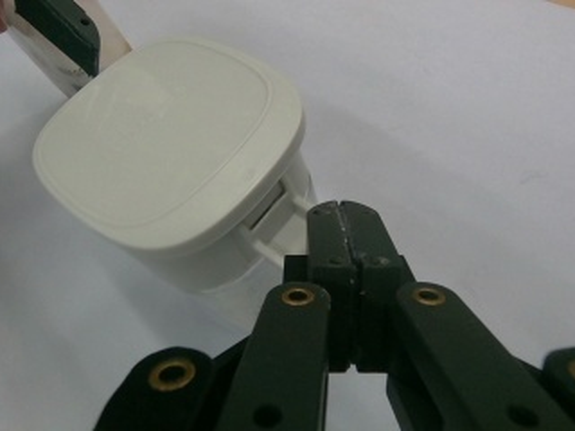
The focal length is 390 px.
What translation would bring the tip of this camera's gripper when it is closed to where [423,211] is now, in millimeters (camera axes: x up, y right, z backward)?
(9, 60, -101)

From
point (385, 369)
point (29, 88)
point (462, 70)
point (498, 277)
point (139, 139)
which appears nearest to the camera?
point (385, 369)

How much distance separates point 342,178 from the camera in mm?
237

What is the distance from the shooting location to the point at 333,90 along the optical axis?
0.278 m

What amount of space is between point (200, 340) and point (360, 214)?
133 mm

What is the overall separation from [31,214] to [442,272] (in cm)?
27.8

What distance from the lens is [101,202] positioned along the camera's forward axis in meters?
0.123

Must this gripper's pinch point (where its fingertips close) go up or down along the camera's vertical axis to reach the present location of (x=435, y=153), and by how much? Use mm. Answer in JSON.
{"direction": "up", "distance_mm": 44}

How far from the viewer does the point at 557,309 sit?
170mm

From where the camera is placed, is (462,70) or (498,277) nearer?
(498,277)

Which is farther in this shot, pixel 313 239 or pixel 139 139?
pixel 139 139

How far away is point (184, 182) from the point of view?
0.118m

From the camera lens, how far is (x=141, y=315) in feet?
0.730

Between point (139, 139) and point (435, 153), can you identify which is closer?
point (139, 139)

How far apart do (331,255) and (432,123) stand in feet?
0.623

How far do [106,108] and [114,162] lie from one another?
25mm

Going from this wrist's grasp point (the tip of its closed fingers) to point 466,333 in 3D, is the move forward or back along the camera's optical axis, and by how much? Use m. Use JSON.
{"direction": "back", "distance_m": 0.051}

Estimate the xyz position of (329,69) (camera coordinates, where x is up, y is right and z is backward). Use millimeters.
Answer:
(110, 32, -291)

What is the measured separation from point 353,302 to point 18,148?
34.7 cm

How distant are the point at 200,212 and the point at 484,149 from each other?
0.182 metres

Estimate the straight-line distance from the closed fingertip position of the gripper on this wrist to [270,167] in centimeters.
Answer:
2.8

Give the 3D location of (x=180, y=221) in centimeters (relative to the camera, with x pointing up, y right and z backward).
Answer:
(-0.2, -3.0, -11.2)

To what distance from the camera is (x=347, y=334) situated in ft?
0.260

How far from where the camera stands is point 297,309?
6.9cm

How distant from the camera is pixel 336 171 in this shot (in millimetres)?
240

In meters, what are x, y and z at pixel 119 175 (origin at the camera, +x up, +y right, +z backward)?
(0.013, -0.053, -0.126)

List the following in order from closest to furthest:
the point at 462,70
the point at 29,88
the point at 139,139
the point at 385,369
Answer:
the point at 385,369 → the point at 139,139 → the point at 462,70 → the point at 29,88
